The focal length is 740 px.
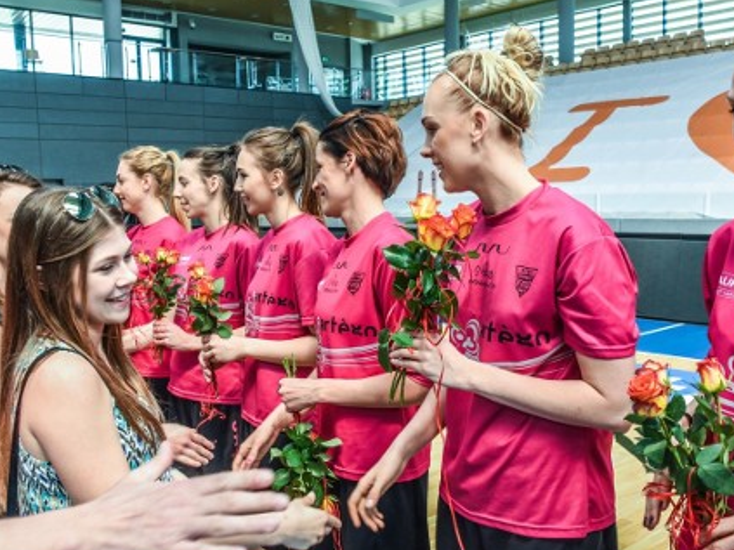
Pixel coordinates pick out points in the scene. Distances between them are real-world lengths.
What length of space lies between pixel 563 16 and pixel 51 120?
9.90m

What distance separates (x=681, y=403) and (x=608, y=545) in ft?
2.01

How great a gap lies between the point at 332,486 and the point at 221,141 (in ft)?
45.6

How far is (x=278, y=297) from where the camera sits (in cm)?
256

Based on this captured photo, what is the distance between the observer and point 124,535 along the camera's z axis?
0.75m

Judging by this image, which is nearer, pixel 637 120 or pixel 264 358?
pixel 264 358

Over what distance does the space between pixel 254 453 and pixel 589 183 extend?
33.7ft

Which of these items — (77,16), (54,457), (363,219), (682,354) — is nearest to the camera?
(54,457)

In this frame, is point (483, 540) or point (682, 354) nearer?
point (483, 540)

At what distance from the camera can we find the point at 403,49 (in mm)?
22617

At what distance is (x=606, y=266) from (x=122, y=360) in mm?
1052

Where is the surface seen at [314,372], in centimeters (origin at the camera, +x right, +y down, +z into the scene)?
(-16, 30, 230)

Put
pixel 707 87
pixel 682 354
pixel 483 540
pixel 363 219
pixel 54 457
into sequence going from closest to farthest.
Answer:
pixel 54 457 < pixel 483 540 < pixel 363 219 < pixel 682 354 < pixel 707 87

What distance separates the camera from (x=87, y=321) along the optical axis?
1531mm

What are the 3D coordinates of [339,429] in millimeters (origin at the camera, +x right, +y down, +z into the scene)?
(-78, 439, 2091)

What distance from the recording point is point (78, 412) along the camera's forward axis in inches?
51.5

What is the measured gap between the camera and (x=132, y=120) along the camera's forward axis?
47.0 feet

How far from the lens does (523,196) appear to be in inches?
65.1

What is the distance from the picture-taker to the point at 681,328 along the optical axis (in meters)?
7.95

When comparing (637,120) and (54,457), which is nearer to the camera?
(54,457)

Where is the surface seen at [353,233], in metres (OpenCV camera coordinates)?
(-0.04, -0.12, 2.25)

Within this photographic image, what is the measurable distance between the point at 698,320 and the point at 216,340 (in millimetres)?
6987

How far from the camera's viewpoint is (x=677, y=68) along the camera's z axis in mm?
13253
